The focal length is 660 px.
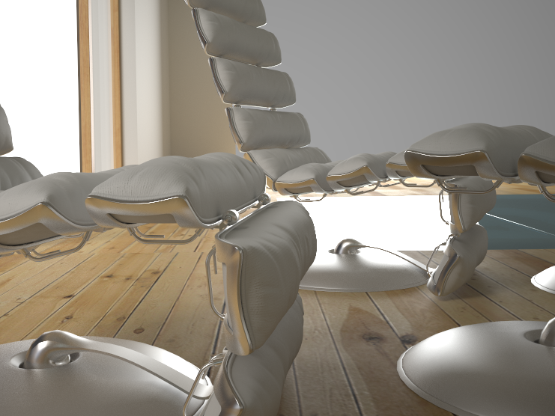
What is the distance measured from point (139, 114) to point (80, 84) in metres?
1.32

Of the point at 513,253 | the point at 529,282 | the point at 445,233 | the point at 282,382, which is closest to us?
the point at 282,382

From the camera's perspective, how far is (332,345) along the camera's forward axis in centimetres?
138

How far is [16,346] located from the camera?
3.84ft

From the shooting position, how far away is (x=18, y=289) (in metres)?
1.90

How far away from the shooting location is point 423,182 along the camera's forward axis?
6521mm

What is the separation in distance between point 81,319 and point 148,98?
15.0ft

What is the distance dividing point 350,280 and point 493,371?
0.81 metres

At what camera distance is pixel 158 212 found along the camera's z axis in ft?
2.46

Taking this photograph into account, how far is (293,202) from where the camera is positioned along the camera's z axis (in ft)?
4.10

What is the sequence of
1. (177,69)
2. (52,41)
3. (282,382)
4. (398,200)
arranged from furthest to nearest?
(177,69) → (398,200) → (52,41) → (282,382)

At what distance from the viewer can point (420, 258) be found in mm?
2361

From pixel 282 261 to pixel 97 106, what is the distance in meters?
4.07

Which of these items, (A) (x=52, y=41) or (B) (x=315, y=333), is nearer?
(B) (x=315, y=333)

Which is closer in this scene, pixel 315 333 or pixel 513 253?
pixel 315 333

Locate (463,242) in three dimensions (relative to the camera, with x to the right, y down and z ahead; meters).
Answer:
(0.51, 0.09, 1.87)

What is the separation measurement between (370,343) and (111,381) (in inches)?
22.8

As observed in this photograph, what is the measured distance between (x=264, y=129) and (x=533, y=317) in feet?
2.92

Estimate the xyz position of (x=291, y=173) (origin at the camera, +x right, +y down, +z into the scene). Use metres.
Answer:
(0.04, -0.10, 1.88)

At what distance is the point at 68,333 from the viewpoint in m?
1.09

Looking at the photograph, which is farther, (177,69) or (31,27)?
(177,69)

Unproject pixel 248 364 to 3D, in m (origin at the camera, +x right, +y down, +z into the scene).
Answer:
(-0.04, 0.20, 0.86)

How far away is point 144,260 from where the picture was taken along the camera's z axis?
7.76ft
